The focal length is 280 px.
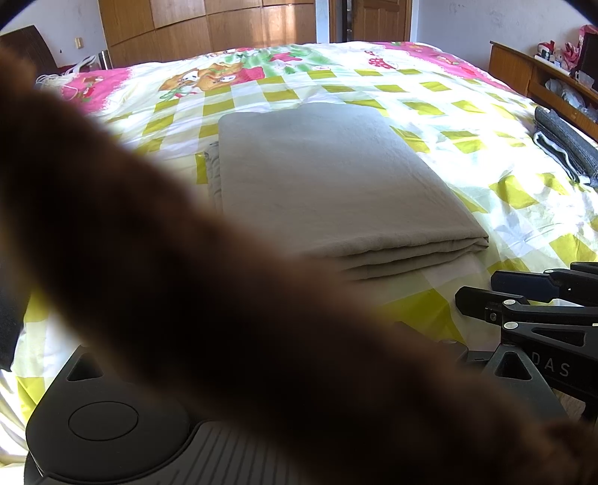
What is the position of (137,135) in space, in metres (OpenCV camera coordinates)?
(-0.276, -0.208, 0.386)

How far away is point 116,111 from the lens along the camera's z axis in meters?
0.527

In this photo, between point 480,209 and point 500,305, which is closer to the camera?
point 500,305

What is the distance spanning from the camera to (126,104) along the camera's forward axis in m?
0.551

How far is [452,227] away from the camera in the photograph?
0.603 feet

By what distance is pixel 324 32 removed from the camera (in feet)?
6.349

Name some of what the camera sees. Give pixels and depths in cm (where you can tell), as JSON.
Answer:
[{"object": "pants", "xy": [329, 179], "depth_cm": 21.2}, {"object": "wooden shelf", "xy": [523, 71]}]

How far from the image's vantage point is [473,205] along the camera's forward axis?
24.1 centimetres

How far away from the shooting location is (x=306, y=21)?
1.637 meters

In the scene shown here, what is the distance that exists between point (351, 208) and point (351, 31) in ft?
9.154

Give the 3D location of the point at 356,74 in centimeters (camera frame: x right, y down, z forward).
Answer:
(12.7, -40.8, 51.5)

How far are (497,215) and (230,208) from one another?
0.259 meters

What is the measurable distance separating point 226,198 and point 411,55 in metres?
0.952

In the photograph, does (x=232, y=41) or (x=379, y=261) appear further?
(x=232, y=41)

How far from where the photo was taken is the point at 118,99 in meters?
0.605

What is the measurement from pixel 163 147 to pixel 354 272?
302 millimetres

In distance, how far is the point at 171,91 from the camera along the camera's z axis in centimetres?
54.3

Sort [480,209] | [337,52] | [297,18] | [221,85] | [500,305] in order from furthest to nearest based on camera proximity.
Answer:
1. [297,18]
2. [337,52]
3. [221,85]
4. [480,209]
5. [500,305]
